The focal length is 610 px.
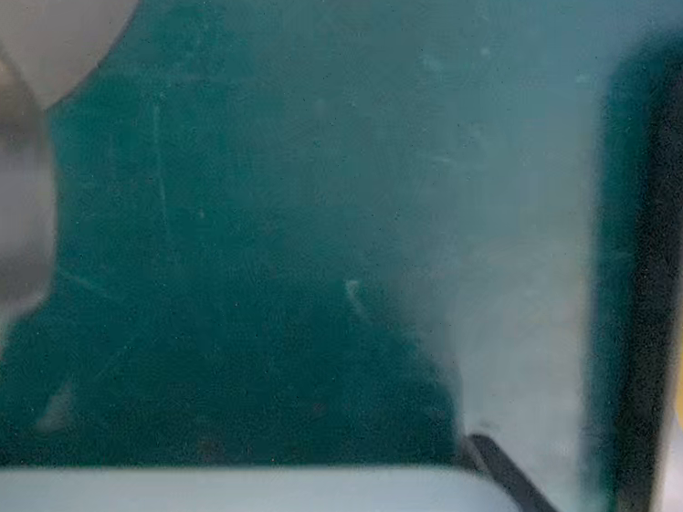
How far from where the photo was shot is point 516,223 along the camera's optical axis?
103 millimetres

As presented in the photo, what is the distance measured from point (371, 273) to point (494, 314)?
0.020 metres

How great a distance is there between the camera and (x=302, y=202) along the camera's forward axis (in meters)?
0.094

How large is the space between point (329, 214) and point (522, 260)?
3.1cm

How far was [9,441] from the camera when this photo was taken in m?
0.096

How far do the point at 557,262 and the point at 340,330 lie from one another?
0.113ft

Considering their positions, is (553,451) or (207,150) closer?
(207,150)

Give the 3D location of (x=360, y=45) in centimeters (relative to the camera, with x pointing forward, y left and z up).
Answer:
(8.8, -0.3, 2.9)

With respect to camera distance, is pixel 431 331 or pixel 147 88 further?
pixel 431 331

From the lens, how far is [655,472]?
0.114m

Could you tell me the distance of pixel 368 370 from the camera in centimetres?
10.5

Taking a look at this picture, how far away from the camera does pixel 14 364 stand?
92mm

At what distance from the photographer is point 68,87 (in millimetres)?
81

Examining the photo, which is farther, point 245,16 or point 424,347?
point 424,347

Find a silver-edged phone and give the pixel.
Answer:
[221,505]

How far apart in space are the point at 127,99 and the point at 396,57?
0.040 metres

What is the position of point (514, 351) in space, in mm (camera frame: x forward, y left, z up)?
(109, -25, -13)

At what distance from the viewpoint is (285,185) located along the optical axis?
0.093 metres
